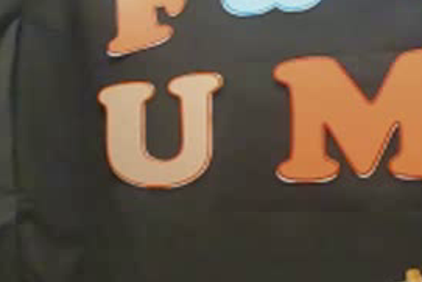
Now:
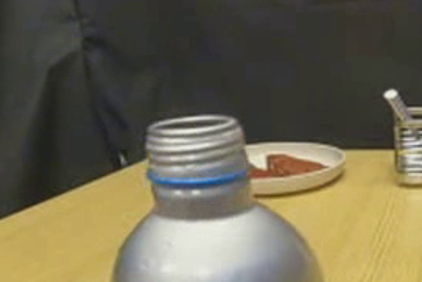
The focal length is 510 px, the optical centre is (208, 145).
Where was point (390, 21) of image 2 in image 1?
[286, 228]
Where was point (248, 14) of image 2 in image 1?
[163, 211]
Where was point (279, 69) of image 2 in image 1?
[185, 262]
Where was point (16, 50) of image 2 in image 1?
out of view
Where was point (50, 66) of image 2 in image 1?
out of view
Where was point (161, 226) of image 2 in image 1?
out of view
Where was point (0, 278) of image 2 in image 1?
out of view
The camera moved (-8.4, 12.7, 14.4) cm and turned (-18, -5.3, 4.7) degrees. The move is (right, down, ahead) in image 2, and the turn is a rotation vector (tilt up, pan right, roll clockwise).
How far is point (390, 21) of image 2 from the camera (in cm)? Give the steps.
Same point in image 1: (286, 228)
Lens distortion: too large to triangulate
Estimated depth ~ 93.9 cm
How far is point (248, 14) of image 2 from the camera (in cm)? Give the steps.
Same point in image 1: (163, 211)
Lens distortion: too large to triangulate
Estimated depth ~ 111.3 cm
